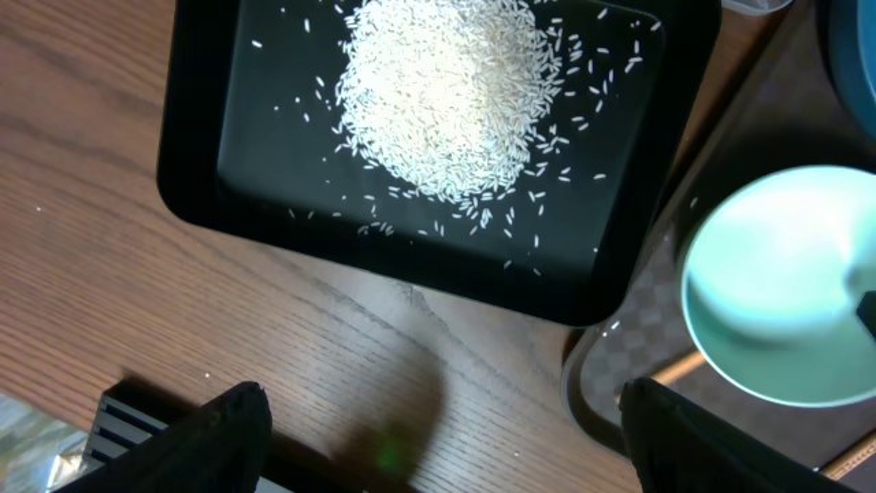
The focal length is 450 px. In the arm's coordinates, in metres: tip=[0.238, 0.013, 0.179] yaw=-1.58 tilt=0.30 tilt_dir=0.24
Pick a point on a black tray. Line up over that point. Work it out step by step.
Black tray: at (248, 177)
Going straight down, the gripper lands at: (462, 250)
Offset right in the picture ≈ -0.139 m
Offset up in the picture ≈ 0.045 m
Picture right, in the arm's axes = (cos(yaw), sin(yaw)) = (cos(-1.58), sin(-1.58)) = (-0.009, -1.000)
Picture up, in the arm's axes = (-sin(yaw), cos(yaw)) = (1.000, -0.009)
Move = offset right × picture right + offset up × picture up = -0.139 × (-0.009, -1.000) + 0.045 × (1.000, -0.009) = (0.046, 0.139) m
New position = tip + move = (0.238, 0.013) + (0.046, 0.139) = (0.284, 0.152) m
Length of the move = √(0.046² + 0.139²) = 0.146 m
Lined up to begin with (within 0.02 m)? 0.146 ≥ 0.02, so no
